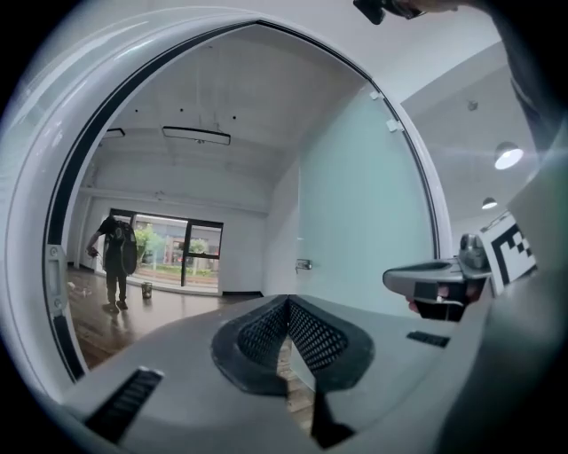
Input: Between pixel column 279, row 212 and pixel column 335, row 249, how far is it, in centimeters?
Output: 178.6 centimeters.
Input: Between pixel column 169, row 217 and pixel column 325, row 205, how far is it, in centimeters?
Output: 361.2 centimeters.
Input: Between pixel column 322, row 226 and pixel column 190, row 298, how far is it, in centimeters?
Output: 302.1 centimeters.
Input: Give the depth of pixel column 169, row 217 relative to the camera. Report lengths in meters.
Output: 2.711 meters.
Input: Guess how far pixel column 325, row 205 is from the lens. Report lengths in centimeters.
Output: 92.6 centimeters.
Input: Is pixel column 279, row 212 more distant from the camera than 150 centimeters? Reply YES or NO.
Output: YES.
